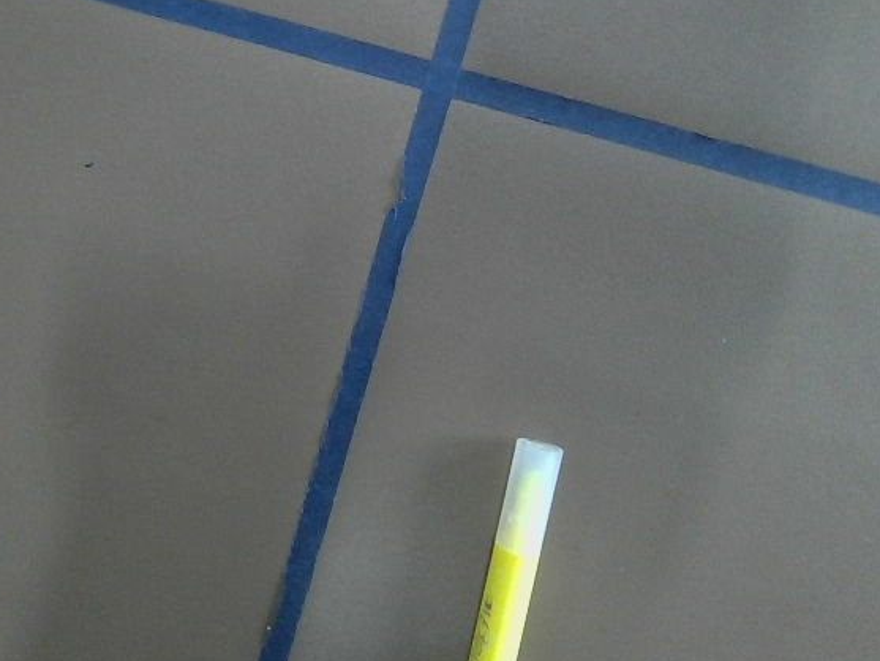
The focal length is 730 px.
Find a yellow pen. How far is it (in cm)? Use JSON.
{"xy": [503, 606], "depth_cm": 24.5}
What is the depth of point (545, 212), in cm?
24.6
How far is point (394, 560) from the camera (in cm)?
25.6
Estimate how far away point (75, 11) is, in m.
0.252
